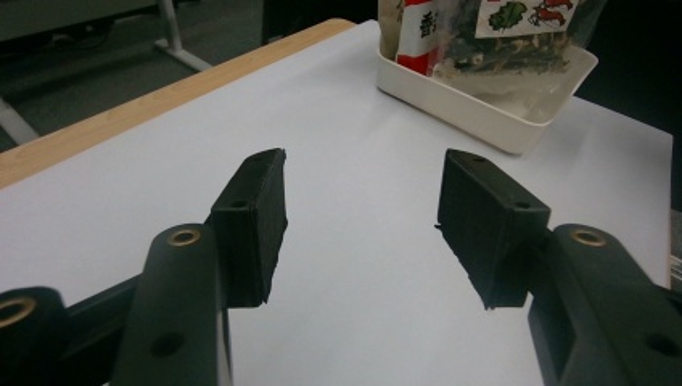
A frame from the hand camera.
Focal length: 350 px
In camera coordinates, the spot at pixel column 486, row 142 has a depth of 0.427 m.
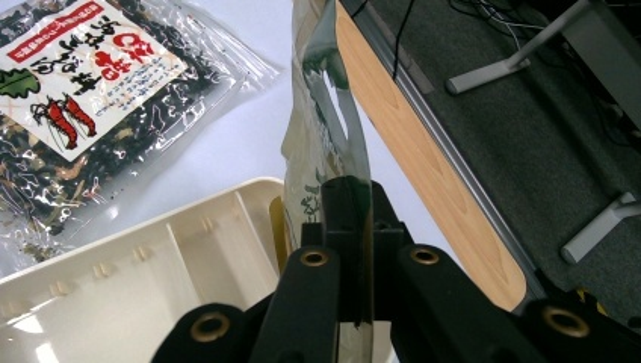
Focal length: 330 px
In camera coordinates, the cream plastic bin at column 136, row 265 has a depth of 0.238 m.
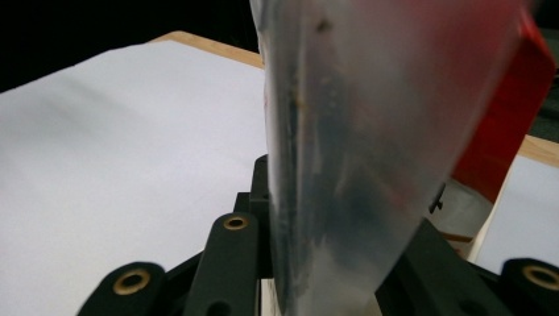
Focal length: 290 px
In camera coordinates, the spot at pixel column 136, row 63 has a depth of 0.548 m.
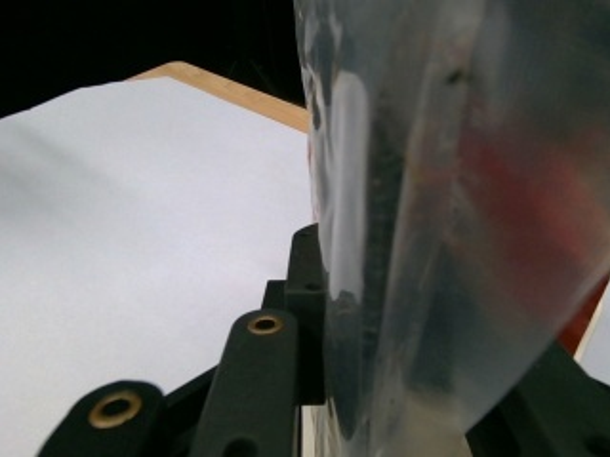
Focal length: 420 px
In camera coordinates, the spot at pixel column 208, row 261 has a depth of 0.378 m.
